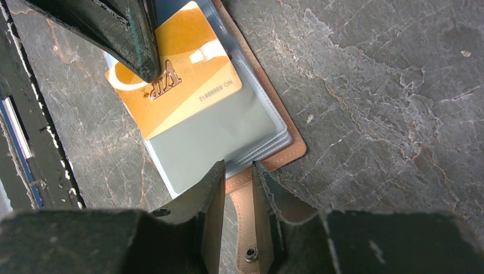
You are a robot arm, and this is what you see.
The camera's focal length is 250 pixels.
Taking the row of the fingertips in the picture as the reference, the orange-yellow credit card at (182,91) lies above it.
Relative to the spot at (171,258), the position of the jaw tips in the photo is higher.
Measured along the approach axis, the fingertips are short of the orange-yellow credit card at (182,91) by 4 cm.
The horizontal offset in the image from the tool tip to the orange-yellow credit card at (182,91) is 3 cm to the left.
